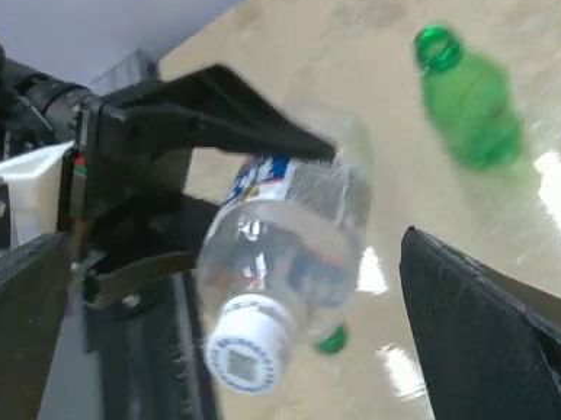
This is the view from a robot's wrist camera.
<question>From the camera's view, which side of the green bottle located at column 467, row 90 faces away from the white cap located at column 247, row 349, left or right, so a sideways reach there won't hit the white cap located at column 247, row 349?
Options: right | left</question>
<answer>right</answer>
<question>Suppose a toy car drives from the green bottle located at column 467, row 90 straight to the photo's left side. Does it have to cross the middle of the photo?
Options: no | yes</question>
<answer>yes</answer>
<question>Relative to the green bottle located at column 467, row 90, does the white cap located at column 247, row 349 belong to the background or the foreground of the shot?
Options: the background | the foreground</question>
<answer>the foreground</answer>
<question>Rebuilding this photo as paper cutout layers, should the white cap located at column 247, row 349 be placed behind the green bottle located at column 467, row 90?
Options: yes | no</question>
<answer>no</answer>
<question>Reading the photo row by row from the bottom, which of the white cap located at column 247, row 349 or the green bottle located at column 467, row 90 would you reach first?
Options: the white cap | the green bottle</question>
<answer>the white cap</answer>
